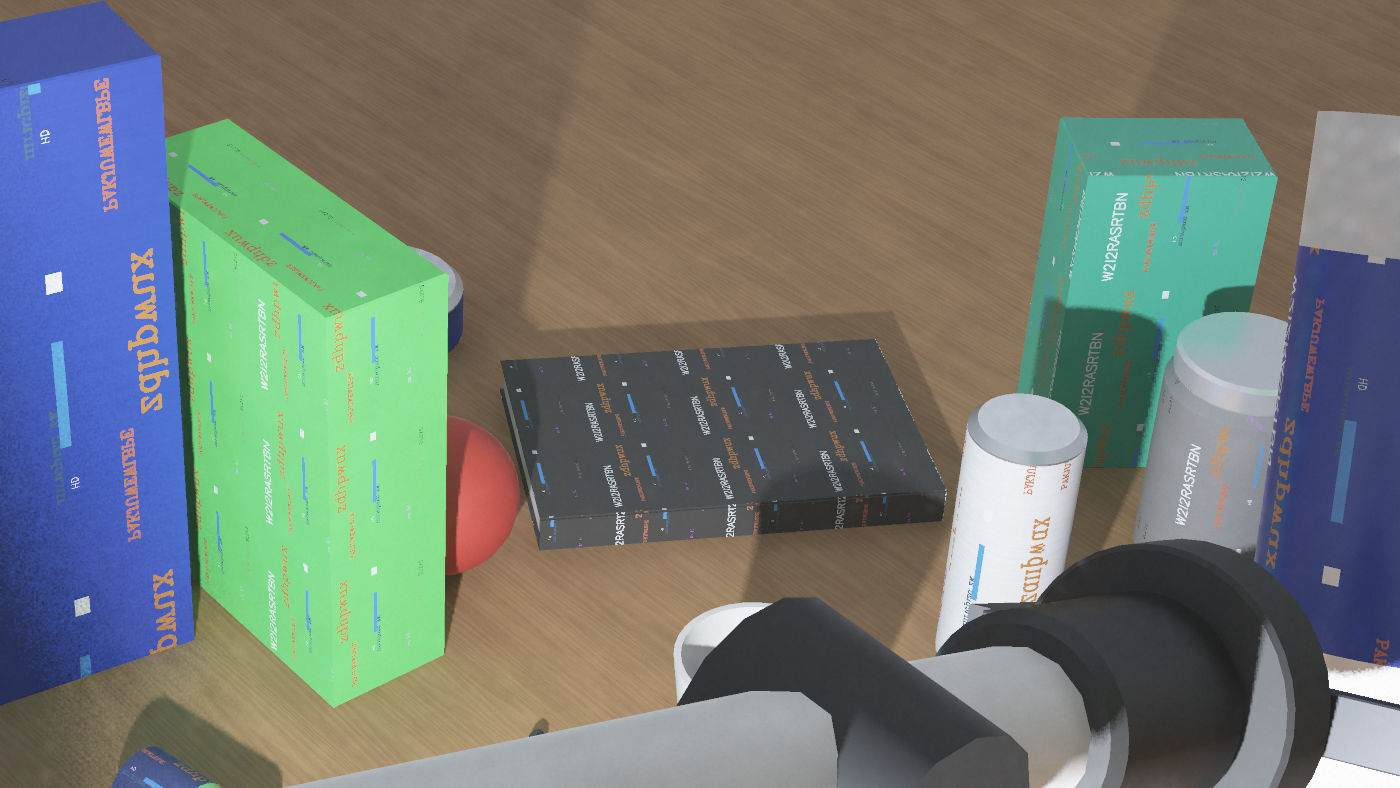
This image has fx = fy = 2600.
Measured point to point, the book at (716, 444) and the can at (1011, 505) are 22 cm apart.
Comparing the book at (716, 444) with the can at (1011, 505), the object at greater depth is the book.
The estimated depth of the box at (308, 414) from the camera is 108 cm.
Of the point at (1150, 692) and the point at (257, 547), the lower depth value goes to the point at (1150, 692).
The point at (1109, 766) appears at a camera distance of 59 cm.
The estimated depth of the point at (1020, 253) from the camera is 153 cm.
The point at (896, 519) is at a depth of 130 cm.
